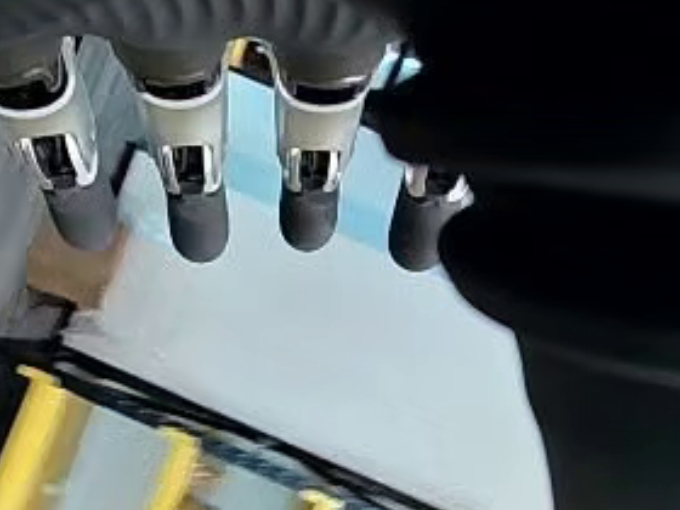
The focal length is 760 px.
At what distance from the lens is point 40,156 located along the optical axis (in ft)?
0.481

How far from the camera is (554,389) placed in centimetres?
6.6

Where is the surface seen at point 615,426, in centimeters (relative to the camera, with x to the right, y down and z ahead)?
(2.2, 1.4, 6.2)

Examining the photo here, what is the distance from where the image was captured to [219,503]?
156.5 centimetres

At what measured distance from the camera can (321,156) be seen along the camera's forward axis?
169 millimetres

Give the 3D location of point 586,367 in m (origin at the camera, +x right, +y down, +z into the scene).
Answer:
(0.019, 0.009, 0.062)

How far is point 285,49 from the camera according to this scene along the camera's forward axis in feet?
0.401

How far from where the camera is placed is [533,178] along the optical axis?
62mm

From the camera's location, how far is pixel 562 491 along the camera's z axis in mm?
70

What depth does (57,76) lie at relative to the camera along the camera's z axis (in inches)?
5.05

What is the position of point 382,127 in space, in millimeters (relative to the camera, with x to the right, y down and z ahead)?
(4, -11, 75)

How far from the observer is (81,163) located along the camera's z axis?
155 mm
